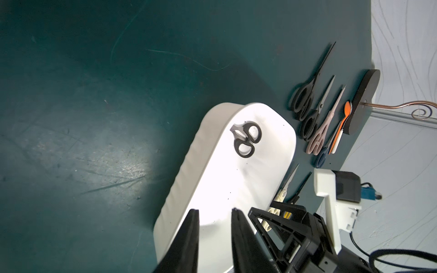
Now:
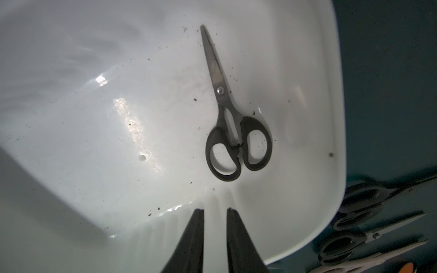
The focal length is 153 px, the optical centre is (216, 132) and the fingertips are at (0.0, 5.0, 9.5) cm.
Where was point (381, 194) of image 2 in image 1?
[309, 87]
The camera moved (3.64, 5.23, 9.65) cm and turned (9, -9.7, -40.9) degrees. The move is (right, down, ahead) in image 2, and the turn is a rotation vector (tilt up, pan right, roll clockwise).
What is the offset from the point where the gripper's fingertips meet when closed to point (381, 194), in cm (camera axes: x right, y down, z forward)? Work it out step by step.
Match in image 1: (309, 87)
Lens distortion: small, but non-square pixels can throw off triangulation
Depth ≈ 18.3 cm
Right of the camera ≈ 19.8 cm
Down from the camera ≈ 7.0 cm
Offset = (right, down, depth) - fingertips = (19.8, 7.0, 18.3) - (0.0, 5.0, 9.5) = (19.8, 2.0, 8.8) cm
Between the fingers? no
